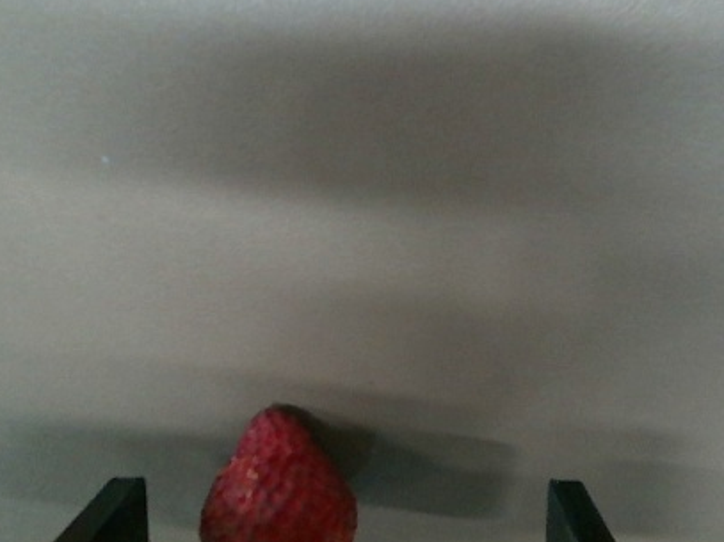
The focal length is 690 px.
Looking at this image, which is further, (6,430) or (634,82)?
(6,430)

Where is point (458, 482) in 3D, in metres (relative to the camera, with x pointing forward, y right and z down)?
(0.157, 0.022, 0.047)

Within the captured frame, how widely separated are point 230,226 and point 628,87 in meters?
0.08

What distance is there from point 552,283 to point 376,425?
1.95 inches

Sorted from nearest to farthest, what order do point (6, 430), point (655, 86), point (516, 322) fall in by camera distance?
point (655, 86) < point (516, 322) < point (6, 430)

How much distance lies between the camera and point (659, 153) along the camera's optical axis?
125 mm

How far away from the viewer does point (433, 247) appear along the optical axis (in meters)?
0.14

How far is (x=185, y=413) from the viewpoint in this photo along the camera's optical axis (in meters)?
0.16

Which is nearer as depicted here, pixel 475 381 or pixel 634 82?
pixel 634 82

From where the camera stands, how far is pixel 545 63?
12.1cm

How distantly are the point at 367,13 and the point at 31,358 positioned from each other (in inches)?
4.05

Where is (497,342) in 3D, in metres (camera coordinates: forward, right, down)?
(0.143, 0.028, 0.015)

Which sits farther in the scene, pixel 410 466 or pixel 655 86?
pixel 410 466

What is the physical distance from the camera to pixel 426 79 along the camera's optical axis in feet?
0.41

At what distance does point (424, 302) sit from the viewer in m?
0.14

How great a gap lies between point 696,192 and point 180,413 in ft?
0.38

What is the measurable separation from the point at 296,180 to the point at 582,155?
0.06m

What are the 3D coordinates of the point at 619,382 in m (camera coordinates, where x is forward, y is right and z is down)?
(0.144, 0.054, 0.023)

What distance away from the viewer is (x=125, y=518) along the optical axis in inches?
5.65

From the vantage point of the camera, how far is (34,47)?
12.8cm

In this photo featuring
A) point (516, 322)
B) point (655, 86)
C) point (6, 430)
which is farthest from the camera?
point (6, 430)

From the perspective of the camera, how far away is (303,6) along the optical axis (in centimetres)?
12.1

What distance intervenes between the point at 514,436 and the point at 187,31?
10.6 centimetres
